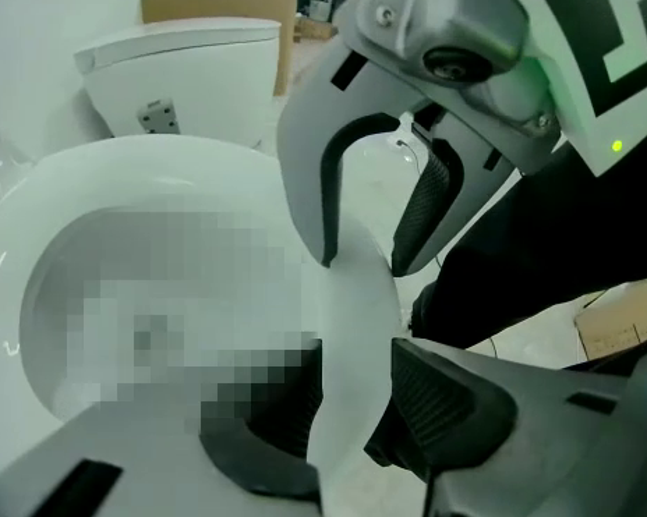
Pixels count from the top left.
Query: What is the depth value of the spot at x=386, y=114?
Options: 39 millimeters | 74 millimeters
Result: 74 millimeters
Query: Can you tell how far the spot at x=261, y=114 is from the camera?
Options: 654 millimeters | 433 millimeters
Result: 654 millimeters
Query: Answer this for the image: the spot at x=453, y=205 closer to the camera than the spot at x=523, y=92?
Options: No | Yes
Result: No
Query: what's the real distance the spot at x=261, y=114 to the spot at x=367, y=116
Options: 772 millimeters | 168 millimeters | 360 millimeters
Result: 772 millimeters
Query: Which of the spot at x=221, y=138 or the spot at x=367, y=116 is the shorter distance from the camera?
Options: the spot at x=367, y=116 | the spot at x=221, y=138
Result: the spot at x=367, y=116
Query: How much distance separates the camera from the spot at x=446, y=142?
Options: 640 millimeters | 165 millimeters | 325 millimeters | 84 millimeters
Result: 84 millimeters
